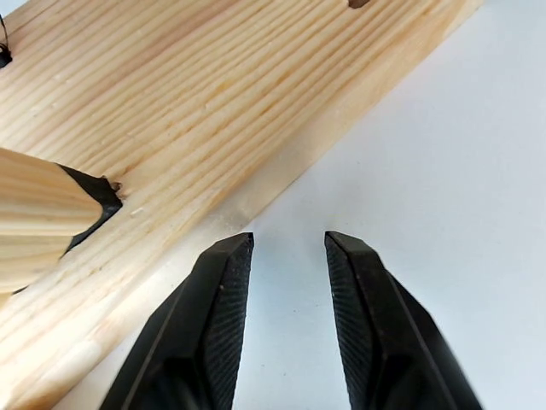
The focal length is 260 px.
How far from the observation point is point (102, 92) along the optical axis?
4.69 inches

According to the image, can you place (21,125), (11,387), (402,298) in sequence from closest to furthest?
(402,298), (11,387), (21,125)

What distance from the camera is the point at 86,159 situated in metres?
0.108

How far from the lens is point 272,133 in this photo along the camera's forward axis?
0.344 feet

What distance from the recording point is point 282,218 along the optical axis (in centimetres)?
11.6

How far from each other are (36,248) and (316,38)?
0.133 meters

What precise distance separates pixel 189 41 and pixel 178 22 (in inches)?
0.67

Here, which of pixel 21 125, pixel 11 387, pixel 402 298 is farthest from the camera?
pixel 21 125

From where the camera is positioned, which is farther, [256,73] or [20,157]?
[256,73]

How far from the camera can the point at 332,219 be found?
11.3cm

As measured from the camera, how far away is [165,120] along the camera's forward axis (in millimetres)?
110

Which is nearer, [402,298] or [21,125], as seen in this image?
[402,298]

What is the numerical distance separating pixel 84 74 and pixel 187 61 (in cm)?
5.1

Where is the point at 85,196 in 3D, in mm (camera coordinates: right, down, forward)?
(-66, -9, 87)

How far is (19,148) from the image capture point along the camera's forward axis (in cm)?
11.4

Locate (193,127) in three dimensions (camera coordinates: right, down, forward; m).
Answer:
(-0.036, -0.039, 0.107)

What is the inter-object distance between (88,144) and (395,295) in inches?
5.13

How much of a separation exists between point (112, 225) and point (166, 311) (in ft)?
0.184

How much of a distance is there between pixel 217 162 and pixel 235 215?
0.075 feet

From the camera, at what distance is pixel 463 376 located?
53mm

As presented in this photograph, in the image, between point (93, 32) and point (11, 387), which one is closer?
point (11, 387)

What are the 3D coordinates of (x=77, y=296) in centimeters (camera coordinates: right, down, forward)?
(-7.2, 2.6, 9.2)

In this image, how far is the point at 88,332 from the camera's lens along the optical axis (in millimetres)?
95
